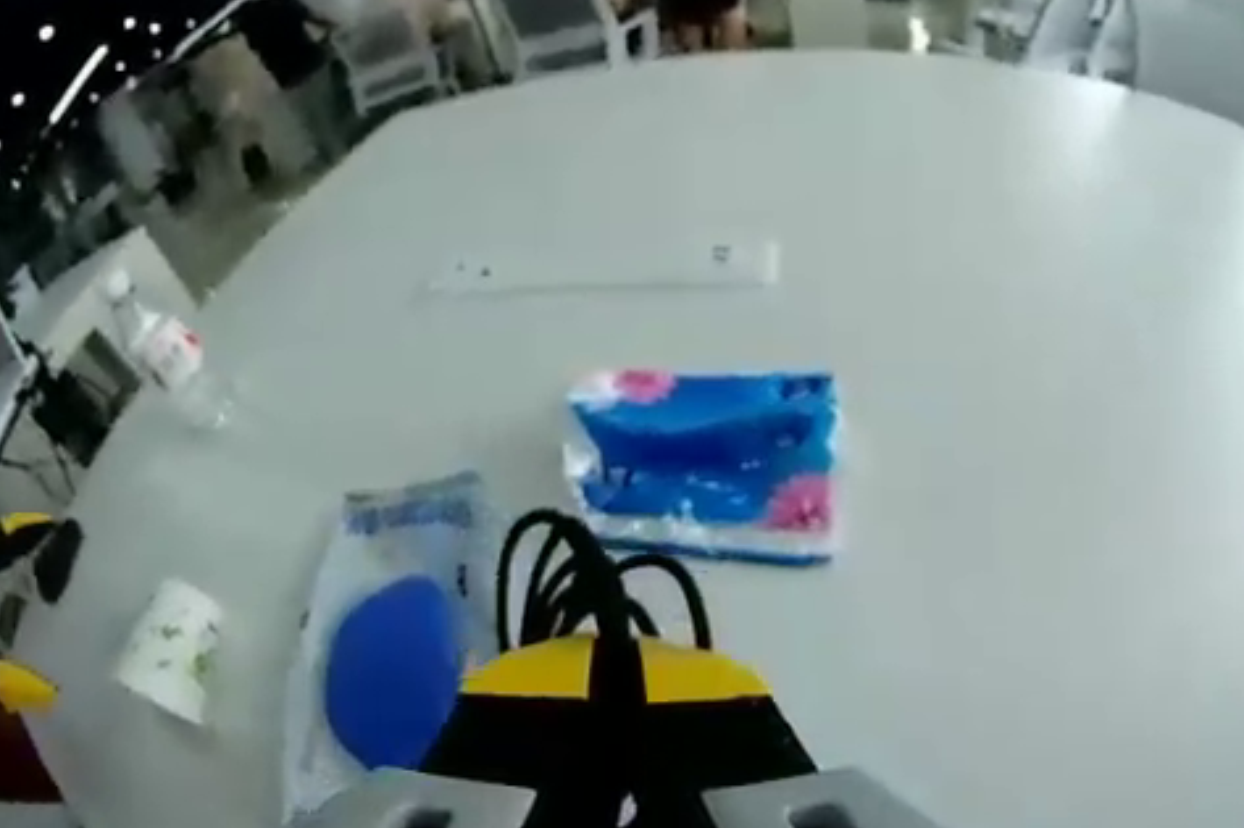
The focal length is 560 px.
1. Roughly how far is the blue-and-pink tissue pack at <700, 466> from the bottle at <164, 343> in the actual scene, in centimetres? Leave out the unit.
42.9
2. Give me the width of the blue-and-pink tissue pack, please. Give it in centimetres. Leave out the unit.
12.9
3. Is the blue-and-pink tissue pack nearer to the camera than the bottle, or the other way round?
blue-and-pink tissue pack
